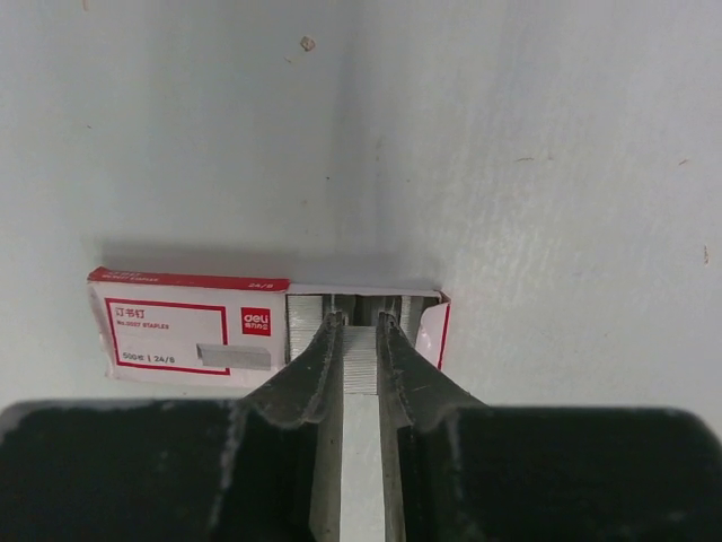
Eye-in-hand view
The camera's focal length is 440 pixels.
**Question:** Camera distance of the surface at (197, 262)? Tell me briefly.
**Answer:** Looks like 15.1 centimetres.

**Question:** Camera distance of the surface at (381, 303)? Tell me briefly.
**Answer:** Looks like 14.6 centimetres.

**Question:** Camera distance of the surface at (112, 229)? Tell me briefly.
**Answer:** Looks like 15.0 centimetres.

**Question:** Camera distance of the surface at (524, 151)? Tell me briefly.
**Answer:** Looks like 13.3 centimetres.

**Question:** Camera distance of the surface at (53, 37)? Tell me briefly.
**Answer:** Looks like 13.0 centimetres.

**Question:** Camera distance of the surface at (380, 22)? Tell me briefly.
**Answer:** Looks like 12.4 centimetres.

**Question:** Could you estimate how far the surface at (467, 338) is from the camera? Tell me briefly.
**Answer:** 15.6 centimetres from the camera.

